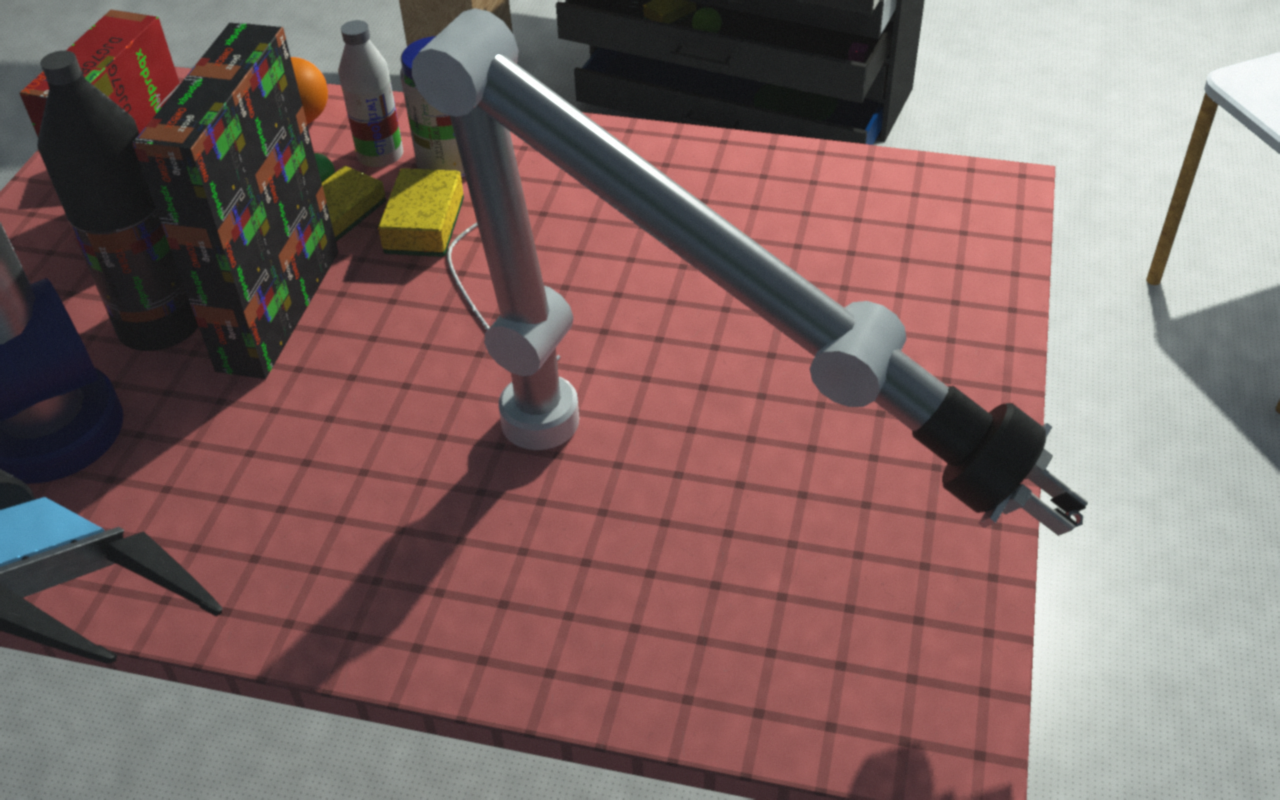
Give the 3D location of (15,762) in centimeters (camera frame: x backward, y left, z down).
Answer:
(-201.5, 92.4, 53.6)

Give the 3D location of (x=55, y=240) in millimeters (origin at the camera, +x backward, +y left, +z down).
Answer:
(-1509, 648, -177)

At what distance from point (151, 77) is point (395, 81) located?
1.849m

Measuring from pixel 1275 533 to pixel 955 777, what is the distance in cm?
145.3

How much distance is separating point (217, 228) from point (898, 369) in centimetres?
61.2

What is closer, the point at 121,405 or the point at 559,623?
the point at 559,623

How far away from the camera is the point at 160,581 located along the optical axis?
825mm

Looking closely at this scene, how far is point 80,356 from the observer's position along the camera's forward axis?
3.977ft

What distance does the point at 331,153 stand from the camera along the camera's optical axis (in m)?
1.606

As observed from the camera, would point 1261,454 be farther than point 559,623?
Yes

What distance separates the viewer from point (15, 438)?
1254 millimetres

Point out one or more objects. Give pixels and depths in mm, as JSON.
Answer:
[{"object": "bottle", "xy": [111, 209], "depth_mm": 1254}]

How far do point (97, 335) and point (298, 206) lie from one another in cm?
25.3

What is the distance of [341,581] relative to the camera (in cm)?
117.3

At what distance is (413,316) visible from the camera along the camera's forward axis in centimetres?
140.5

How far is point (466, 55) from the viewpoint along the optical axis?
99.0 cm

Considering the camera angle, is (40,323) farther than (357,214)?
No

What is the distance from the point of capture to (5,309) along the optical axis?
1.169m
